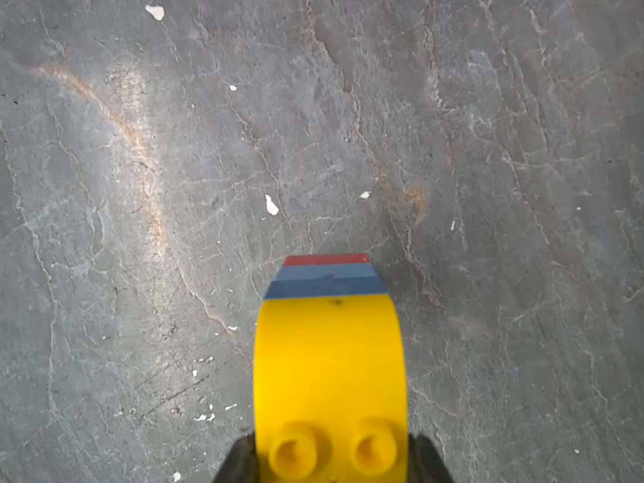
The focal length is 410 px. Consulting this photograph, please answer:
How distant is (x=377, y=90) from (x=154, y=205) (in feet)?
0.460

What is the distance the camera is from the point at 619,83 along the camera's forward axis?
0.720 feet

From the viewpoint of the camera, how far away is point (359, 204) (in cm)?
23.3

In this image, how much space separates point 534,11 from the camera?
0.216m

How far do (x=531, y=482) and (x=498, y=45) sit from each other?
24.2 centimetres

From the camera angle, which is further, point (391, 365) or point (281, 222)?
point (281, 222)

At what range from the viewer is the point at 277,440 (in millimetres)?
86

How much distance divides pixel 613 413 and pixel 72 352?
1.065ft

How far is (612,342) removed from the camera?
0.239 m

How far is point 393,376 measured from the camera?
3.55 inches

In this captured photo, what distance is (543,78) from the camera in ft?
0.723

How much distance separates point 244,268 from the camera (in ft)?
0.787

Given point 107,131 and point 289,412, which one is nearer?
point 289,412

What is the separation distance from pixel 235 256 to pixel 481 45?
0.577ft

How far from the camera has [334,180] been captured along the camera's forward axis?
23.2cm

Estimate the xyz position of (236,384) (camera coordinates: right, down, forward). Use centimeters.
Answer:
(-5.1, 7.9, 24.9)

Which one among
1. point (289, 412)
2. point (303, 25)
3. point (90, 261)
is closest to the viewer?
point (289, 412)

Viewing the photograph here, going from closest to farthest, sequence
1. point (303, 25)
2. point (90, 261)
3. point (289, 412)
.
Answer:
1. point (289, 412)
2. point (303, 25)
3. point (90, 261)

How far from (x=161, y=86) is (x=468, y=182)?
17.9 cm

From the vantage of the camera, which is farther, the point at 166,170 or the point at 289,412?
the point at 166,170

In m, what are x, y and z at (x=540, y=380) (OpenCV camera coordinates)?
(0.130, 0.077, 0.243)

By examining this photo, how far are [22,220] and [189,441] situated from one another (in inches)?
6.12

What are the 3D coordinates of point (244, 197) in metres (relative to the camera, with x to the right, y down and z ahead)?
(-0.044, -0.024, 0.234)
